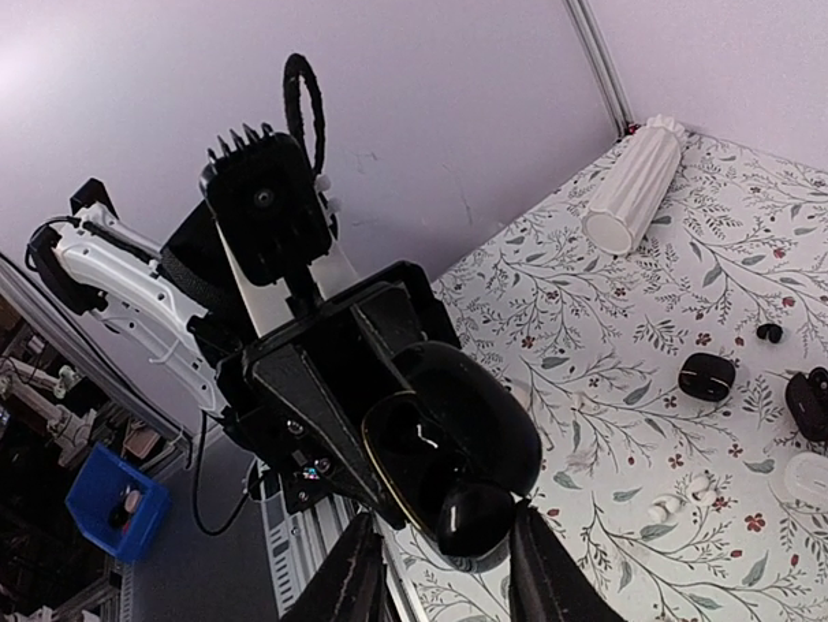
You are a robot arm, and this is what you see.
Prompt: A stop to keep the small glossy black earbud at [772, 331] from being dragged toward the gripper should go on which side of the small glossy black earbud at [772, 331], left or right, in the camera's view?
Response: Left.

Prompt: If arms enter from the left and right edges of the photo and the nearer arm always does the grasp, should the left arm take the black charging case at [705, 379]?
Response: No.

